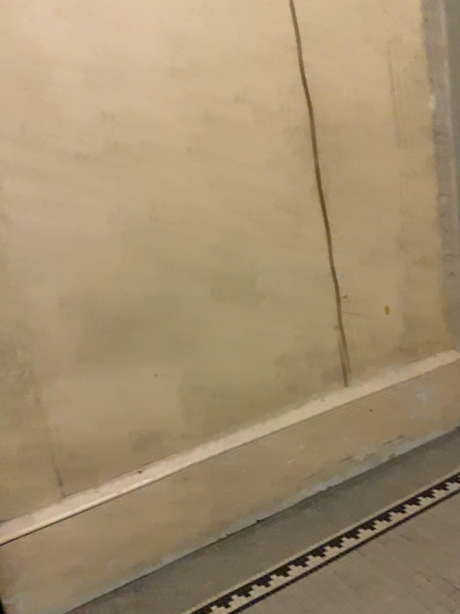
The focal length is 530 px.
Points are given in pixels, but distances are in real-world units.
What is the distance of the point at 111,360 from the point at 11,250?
0.51m

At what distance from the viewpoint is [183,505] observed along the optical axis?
208 centimetres

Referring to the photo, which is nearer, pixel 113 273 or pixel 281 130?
pixel 113 273

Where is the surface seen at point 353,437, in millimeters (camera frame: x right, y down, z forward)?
(566, 601, 2446)

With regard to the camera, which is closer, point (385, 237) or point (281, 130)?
point (281, 130)

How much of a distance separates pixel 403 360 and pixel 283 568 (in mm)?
1149

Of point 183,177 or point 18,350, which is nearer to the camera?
point 18,350

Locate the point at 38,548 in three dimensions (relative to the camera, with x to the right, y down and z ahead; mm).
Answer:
(-660, 830, 1835)

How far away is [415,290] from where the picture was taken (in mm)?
2570

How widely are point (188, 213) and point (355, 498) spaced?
4.50 ft

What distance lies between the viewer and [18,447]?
1.80 m

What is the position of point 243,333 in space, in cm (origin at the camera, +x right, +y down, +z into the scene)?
(5, 11, 217)

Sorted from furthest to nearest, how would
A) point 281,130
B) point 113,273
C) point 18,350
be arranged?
point 281,130, point 113,273, point 18,350

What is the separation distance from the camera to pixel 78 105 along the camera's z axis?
1.74 metres

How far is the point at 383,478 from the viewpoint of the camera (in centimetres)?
236

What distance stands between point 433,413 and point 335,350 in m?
0.67

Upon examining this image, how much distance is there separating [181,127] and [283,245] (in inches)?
24.6

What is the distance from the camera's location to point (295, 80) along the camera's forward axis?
2102 mm

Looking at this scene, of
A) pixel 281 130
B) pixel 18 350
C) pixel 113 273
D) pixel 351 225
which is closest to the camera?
pixel 18 350

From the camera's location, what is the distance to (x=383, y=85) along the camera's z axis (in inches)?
90.6

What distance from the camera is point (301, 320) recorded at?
2.29 m

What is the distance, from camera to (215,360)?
6.97 feet

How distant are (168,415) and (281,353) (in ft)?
1.79
